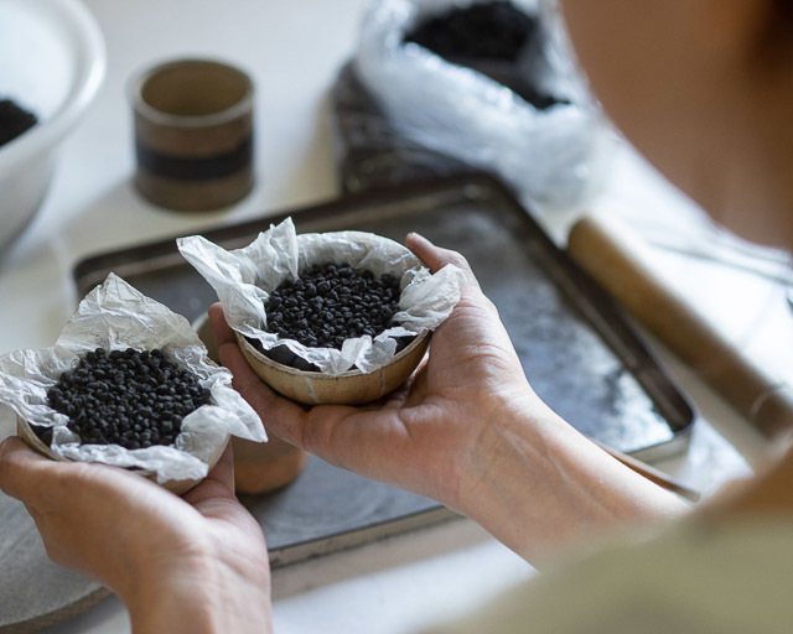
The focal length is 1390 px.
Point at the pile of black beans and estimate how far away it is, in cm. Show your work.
Location: (127, 398)
Opposite edges: (47, 398), (210, 398)
Apparent size = 210 - 47 = 163 px
True size: about 8.0 cm
Depth = focal length * true size / apparent size = 1390 * 8.0 / 163 = 68.2 cm
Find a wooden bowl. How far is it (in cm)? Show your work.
Location: (150, 476)
Opposite edges: (19, 436), (210, 468)
Apparent size = sqrt((210 - 19)^2 + (468 - 436)^2) = 194 px
True size: about 9.2 cm
Depth = focal length * true size / apparent size = 1390 * 9.2 / 194 = 65.9 cm
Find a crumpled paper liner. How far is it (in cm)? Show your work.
Location: (306, 253)
Opposite edges: (185, 258), (452, 307)
Apparent size = sqrt((452 - 185)^2 + (307 - 258)^2) = 271 px
True size: about 14.1 cm
Depth = focal length * true size / apparent size = 1390 * 14.1 / 271 = 72.3 cm
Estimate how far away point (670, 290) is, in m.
0.88
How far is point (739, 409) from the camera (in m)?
0.85
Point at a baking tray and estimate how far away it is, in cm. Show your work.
Location: (525, 302)
Opposite edges: (79, 287), (659, 367)
Apparent size = sqrt((659 - 79)^2 + (367 - 287)^2) = 585 px
True size: about 36.8 cm
Depth = focal length * true size / apparent size = 1390 * 36.8 / 585 = 87.4 cm
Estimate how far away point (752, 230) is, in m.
0.51
